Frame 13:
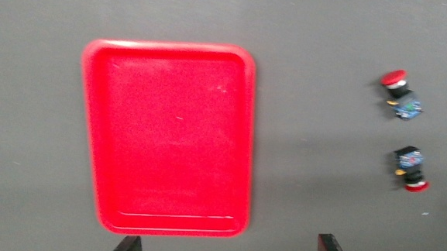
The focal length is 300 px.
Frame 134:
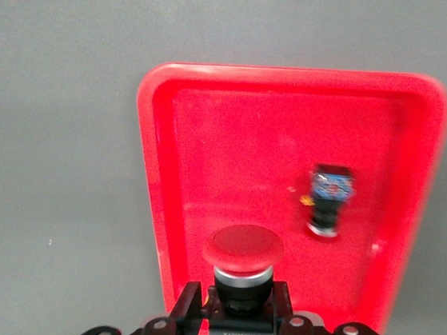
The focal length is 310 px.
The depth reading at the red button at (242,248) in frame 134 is 14.7cm.
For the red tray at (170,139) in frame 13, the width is 27.1cm.
